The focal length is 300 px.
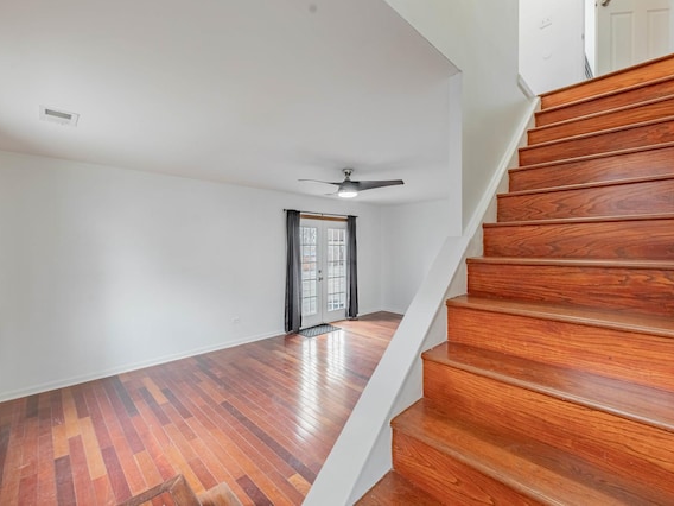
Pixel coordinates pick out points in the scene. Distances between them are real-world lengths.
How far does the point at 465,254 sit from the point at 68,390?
13.1 ft

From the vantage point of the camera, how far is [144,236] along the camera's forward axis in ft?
12.0

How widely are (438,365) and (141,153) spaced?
127 inches

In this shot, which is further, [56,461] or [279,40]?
[56,461]

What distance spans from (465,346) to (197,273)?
373 centimetres

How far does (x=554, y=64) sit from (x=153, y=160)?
4.47 meters

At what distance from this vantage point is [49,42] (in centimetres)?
133

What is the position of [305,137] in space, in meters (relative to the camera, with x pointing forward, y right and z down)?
(2.54, -0.26, -0.97)

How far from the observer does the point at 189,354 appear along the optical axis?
4011mm

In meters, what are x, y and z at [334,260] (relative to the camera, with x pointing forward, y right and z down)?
(6.00, -0.06, 0.15)

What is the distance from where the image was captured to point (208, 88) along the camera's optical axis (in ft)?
5.74

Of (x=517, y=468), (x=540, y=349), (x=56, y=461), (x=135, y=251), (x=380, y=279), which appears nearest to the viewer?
(x=517, y=468)

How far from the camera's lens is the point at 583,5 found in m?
3.20

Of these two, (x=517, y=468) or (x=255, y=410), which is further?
(x=255, y=410)

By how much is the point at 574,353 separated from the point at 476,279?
510 mm

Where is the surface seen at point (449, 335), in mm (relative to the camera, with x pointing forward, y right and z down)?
(1360, 499, 367)

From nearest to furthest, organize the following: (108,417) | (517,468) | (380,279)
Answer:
(517,468)
(108,417)
(380,279)

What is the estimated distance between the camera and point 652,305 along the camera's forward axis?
1.08 m

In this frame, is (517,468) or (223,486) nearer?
(517,468)

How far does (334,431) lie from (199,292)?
2.66 metres

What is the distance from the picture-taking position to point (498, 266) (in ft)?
4.75

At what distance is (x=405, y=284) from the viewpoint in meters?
6.56

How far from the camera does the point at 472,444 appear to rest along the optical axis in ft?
3.09
